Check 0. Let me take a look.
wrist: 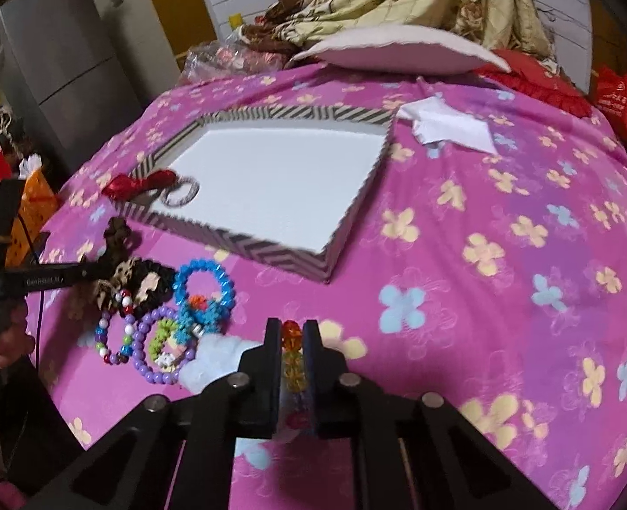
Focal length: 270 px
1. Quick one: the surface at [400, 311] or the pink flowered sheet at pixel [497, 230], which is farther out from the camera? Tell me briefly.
I think the pink flowered sheet at pixel [497, 230].
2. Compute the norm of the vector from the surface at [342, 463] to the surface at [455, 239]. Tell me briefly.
roughly 18 centimetres
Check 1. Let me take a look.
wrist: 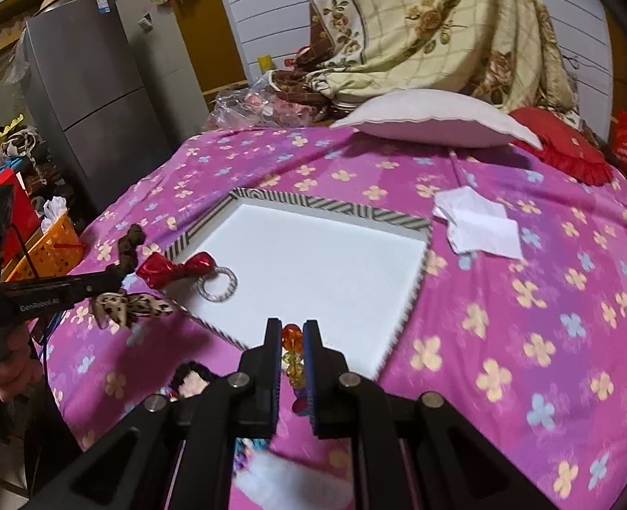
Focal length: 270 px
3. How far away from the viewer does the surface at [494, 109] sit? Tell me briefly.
Estimated at 39 centimetres.
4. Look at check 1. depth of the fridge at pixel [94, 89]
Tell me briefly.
Estimated at 78 centimetres.
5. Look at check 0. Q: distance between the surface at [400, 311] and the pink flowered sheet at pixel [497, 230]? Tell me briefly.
I'd say 13 centimetres.
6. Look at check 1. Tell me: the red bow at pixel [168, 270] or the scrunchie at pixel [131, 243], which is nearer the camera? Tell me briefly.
The scrunchie is nearer the lens.
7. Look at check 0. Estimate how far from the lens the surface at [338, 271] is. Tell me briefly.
20 centimetres, roughly.
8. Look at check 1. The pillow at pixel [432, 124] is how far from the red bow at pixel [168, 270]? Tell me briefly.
Around 50 centimetres.
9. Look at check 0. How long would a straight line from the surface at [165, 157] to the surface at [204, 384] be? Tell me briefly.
~37 centimetres
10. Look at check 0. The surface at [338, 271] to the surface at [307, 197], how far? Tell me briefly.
Roughly 9 centimetres in a straight line.
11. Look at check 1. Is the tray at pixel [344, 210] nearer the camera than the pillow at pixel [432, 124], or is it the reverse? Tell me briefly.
Closer: the tray
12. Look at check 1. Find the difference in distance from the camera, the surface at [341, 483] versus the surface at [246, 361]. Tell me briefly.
Estimated 5 centimetres.
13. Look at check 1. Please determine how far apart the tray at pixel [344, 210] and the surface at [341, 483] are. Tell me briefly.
Roughly 32 centimetres.
